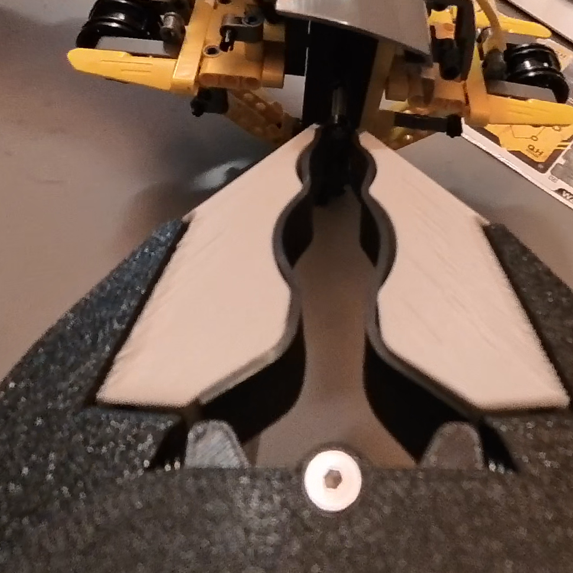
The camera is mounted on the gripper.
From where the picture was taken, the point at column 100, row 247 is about 220 mm away.
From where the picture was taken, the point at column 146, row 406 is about 71 mm away.
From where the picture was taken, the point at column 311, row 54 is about 137 mm away.
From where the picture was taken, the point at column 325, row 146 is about 137 mm away.
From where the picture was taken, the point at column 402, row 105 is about 165 mm away.
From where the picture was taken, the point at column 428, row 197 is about 99 mm away.
